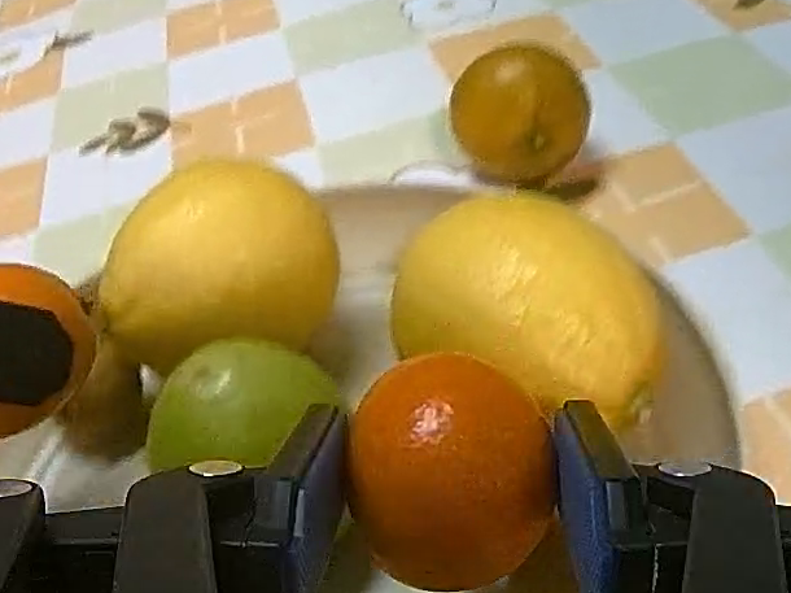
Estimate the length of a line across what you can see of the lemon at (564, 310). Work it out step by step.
Actual size ≈ 5.9 cm
Endpoints: (405, 251), (661, 346)
Size in the image = √((661 − 405)² + (346 − 251)²) = 273 px
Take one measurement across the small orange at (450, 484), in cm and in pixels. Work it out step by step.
Actual size ≈ 3.5 cm
Endpoints: (450, 353), (450, 591)
Size in the image = 591 − 353 = 238 px
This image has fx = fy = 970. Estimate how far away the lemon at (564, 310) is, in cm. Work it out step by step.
Depth = focal length × actual size / size in the image = 970 × 5.9 / 273 = 21.0 cm
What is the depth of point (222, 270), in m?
0.222
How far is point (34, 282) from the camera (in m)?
0.187
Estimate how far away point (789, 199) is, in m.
0.281
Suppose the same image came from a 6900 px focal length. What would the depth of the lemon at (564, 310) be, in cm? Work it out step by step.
Depth = focal length × actual size / size in the image = 6900 × 5.9 / 273 = 149.1 cm
